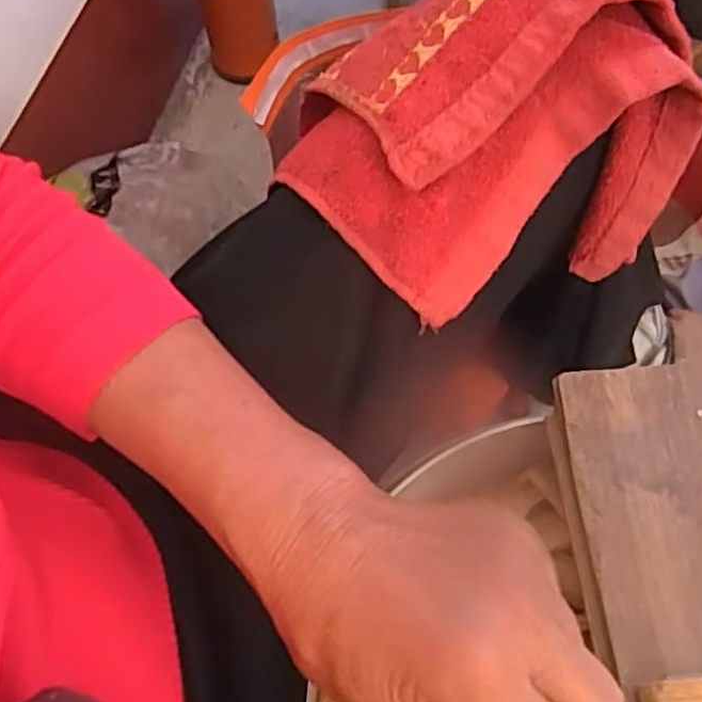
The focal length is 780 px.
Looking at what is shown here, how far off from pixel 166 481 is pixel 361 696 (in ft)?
0.33

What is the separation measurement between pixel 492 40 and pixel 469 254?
9.4 centimetres

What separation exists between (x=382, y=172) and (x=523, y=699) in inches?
8.47

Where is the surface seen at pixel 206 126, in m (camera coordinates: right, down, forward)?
(-0.162, -0.256, 0.878)

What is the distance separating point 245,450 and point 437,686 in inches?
3.88

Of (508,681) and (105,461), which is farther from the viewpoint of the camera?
(105,461)

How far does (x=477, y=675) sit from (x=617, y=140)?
0.25 metres

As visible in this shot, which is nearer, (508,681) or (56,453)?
(508,681)

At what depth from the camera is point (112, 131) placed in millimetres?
796

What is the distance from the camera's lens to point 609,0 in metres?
0.31

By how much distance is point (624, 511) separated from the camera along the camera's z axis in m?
0.37

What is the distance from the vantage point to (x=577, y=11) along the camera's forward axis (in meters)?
0.31

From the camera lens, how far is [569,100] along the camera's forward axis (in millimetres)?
324

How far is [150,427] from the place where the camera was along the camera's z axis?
284mm

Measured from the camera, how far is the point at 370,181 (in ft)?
1.14

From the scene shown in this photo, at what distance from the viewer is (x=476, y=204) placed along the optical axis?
1.108 feet

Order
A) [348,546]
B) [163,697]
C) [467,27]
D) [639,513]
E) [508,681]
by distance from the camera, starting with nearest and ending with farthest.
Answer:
[508,681]
[348,546]
[163,697]
[467,27]
[639,513]

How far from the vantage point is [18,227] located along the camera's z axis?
303 mm

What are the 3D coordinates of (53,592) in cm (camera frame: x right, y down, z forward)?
(-10.5, 8.5, 29.7)

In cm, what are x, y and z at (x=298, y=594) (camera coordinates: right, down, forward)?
(-1.6, 7.7, 26.3)

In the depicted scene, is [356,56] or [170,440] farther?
[356,56]

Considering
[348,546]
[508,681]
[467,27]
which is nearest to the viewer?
[508,681]

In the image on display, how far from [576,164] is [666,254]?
39.2cm
